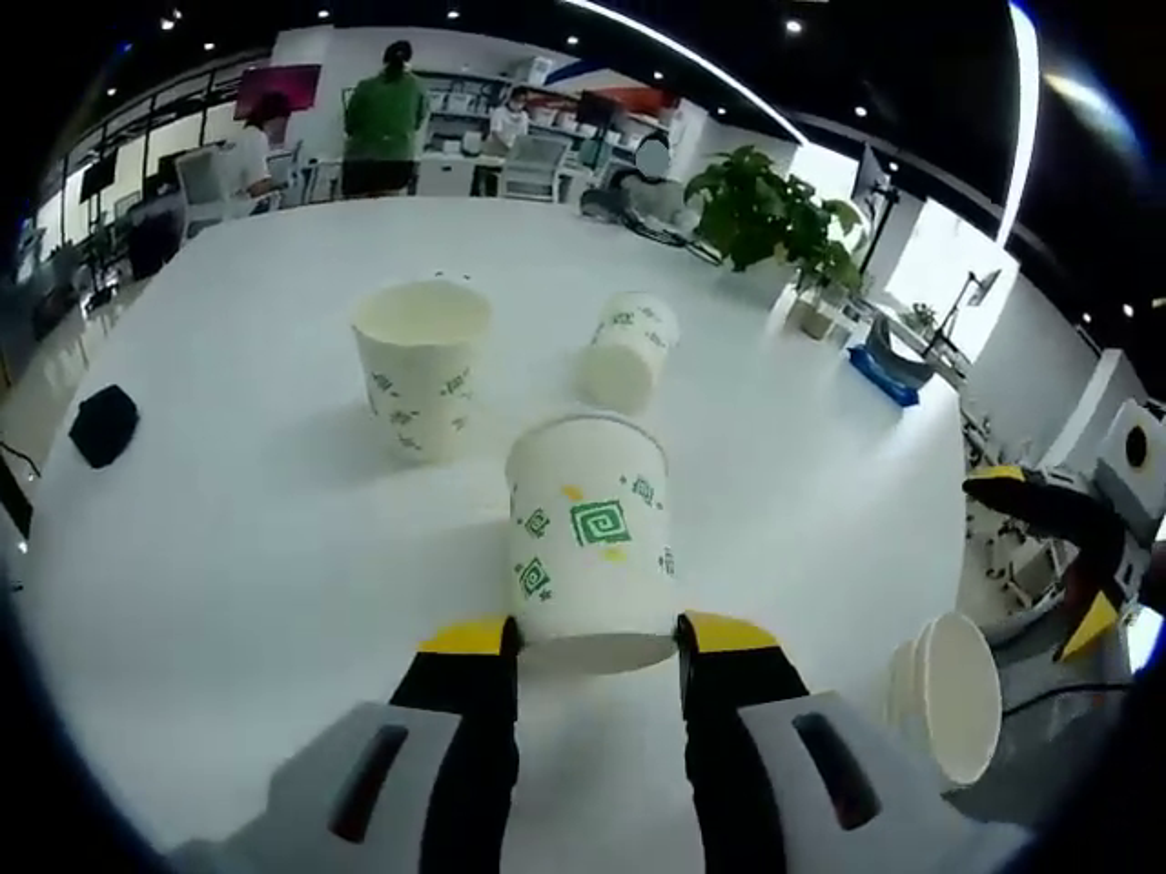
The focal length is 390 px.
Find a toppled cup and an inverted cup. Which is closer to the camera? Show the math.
Toppled cup: at (629, 350), depth: about 25.6 cm
Inverted cup: at (589, 543), depth: about 11.0 cm
Compare the depths: 11.0 < 25.6
Closer to the camera: inverted cup
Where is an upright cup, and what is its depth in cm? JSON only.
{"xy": [421, 365], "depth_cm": 15.2}
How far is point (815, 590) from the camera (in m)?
0.20
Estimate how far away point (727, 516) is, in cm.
23.3
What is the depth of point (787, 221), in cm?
53.2
